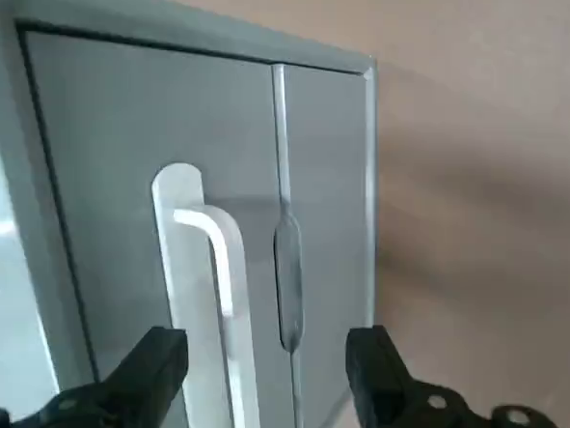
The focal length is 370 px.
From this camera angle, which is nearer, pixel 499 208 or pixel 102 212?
pixel 102 212

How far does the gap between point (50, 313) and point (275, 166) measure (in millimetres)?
155

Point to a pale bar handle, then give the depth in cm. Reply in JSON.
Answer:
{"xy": [217, 261], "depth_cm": 17.6}

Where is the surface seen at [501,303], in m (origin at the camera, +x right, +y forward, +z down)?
(0.208, 0.351, 0.086)

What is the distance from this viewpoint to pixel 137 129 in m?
0.163

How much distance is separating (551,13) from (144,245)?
336 millimetres

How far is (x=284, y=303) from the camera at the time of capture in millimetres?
275

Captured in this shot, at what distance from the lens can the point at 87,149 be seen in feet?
0.479

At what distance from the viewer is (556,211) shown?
30.9 cm

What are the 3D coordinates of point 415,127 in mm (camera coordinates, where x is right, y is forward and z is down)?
(125, 356, -84)

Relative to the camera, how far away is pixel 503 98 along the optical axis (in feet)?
1.018

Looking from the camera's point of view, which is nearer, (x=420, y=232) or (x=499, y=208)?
(x=499, y=208)

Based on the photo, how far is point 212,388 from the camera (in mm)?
206

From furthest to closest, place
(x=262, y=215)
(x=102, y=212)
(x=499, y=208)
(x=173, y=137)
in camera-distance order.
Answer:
(x=499, y=208)
(x=262, y=215)
(x=173, y=137)
(x=102, y=212)

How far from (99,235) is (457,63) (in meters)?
0.317

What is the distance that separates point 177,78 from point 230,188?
0.214ft

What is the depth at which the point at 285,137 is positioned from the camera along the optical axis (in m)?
0.253

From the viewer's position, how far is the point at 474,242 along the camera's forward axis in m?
0.352
